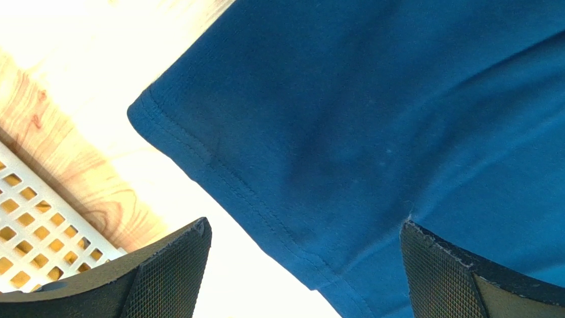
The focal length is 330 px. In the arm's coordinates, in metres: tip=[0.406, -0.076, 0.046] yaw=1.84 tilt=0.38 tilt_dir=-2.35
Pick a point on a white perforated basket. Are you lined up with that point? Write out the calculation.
White perforated basket: at (41, 244)
Where the gripper would land: (317, 187)
Offset right in the image ≈ -0.147 m
Offset up in the image ≈ -0.030 m
Image right, in the arm's axes = (cos(yaw), sin(yaw)) = (cos(1.84), sin(1.84)) = (-0.266, 0.964)
Image up, in the arm's axes = (-sin(yaw), cos(yaw)) = (-0.964, -0.266)
Move = offset right × image right + offset up × image up = -0.147 × (-0.266, 0.964) + (-0.030) × (-0.964, -0.266) = (0.068, -0.134) m
Goal = tip + move = (0.406, -0.076) + (0.068, -0.134) = (0.474, -0.210) m
Length of the move = √(0.068² + (-0.134)²) = 0.150 m
Lined up (within 0.02 m)? 0.150 ≥ 0.02, so no
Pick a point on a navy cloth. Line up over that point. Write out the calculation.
Navy cloth: at (354, 114)
Where the gripper would land: (317, 187)
Offset right in the image ≈ 0.016 m
Offset up in the image ≈ 0.043 m
Image right, in the arm's axes = (cos(yaw), sin(yaw)) = (cos(1.84), sin(1.84)) = (-0.266, 0.964)
Image up, in the arm's axes = (-sin(yaw), cos(yaw)) = (-0.964, -0.266)
Move = offset right × image right + offset up × image up = 0.016 × (-0.266, 0.964) + 0.043 × (-0.964, -0.266) = (-0.046, 0.004) m
Goal = tip + move = (0.406, -0.076) + (-0.046, 0.004) = (0.360, -0.072) m
Length of the move = √((-0.046)² + 0.004²) = 0.046 m
Lined up already (within 0.02 m)? 0.046 ≥ 0.02, so no
